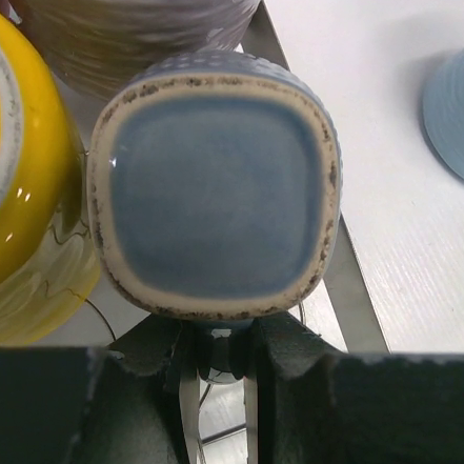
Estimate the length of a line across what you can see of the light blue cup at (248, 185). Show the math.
Real size ≈ 4.4 cm
Endpoints: (87, 185), (340, 185)
Apparent size = 340 - 87 = 253 px
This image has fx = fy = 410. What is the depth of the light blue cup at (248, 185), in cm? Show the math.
Depth = focal length · real size / apparent size = 410 · 4.4 / 253 = 7.1 cm
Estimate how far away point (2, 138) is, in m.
0.078
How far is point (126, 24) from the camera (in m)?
0.115
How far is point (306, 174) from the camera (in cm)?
7.2
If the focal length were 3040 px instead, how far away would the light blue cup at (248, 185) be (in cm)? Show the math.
Depth = focal length · real size / apparent size = 3040 · 4.4 / 253 = 52.9 cm
